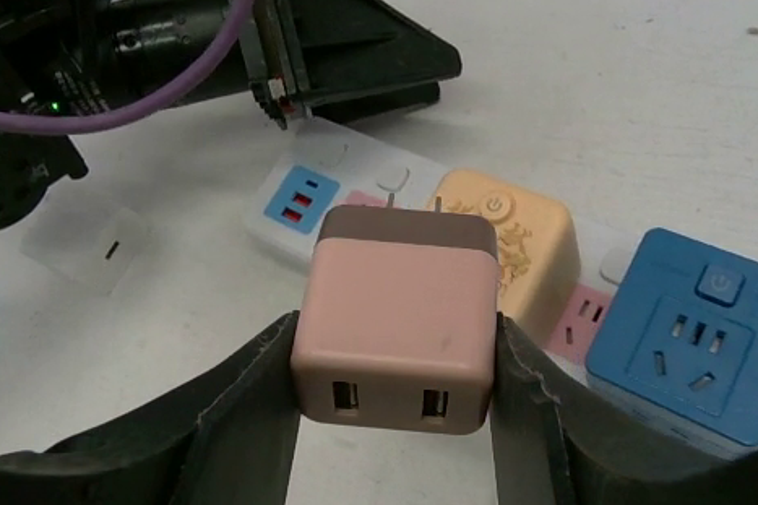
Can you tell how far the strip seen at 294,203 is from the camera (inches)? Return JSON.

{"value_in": 13.7}

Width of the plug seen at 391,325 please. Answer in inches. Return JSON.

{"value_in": 1.5}

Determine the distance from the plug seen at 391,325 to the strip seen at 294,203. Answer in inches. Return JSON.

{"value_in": 9.3}

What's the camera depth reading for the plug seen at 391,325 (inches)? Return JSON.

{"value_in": 4.9}

